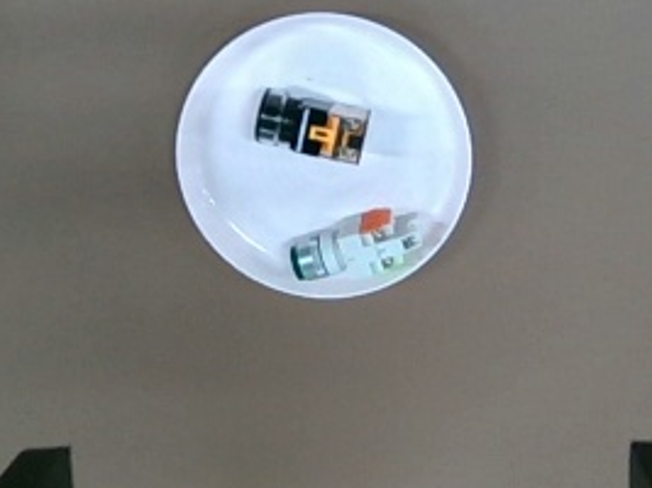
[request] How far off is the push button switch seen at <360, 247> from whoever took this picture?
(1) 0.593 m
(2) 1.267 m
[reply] 1
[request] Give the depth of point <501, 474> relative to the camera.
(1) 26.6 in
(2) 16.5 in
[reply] 1
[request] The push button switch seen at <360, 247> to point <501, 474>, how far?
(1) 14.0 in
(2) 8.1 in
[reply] 2
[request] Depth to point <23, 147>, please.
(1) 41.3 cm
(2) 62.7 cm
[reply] 2
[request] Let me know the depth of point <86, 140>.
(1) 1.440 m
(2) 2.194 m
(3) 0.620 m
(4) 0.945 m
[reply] 3
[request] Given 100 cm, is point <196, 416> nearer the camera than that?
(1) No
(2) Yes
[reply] 2
